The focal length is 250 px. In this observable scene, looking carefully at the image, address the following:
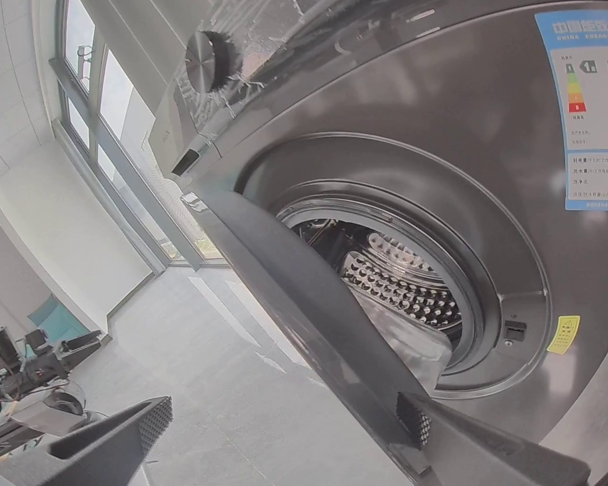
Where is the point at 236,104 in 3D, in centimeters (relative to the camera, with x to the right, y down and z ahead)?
(-6.1, -13.2, 21.2)

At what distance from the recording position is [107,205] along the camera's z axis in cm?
285.6

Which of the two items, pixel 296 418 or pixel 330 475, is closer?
pixel 330 475

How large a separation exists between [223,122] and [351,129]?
0.141m

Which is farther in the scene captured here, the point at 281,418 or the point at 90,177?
the point at 90,177

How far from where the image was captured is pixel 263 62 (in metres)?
0.166

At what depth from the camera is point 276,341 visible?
1033mm

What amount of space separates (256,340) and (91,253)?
316.8cm

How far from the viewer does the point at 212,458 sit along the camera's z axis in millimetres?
624

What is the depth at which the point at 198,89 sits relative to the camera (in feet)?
0.694

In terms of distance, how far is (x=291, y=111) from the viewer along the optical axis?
19.0 cm

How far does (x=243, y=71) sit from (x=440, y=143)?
16.0 cm

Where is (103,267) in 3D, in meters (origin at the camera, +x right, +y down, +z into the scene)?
(-2.834, 0.271, 2.814)

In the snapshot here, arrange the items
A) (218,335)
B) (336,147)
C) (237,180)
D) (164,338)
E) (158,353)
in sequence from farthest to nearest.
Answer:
(164,338) > (158,353) > (218,335) > (237,180) > (336,147)

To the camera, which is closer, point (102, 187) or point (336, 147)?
point (336, 147)

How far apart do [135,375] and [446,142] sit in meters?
2.019

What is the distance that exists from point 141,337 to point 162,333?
1.254 ft

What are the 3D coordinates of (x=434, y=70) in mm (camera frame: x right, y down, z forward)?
(73, -98, 116)

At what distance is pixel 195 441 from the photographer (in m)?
0.711

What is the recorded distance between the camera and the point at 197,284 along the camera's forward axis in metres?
2.224

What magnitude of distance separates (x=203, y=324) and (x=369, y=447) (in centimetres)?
131.6

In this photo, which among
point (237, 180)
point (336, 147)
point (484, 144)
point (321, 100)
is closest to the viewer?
point (484, 144)

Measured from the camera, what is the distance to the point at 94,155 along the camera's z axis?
2.538 m
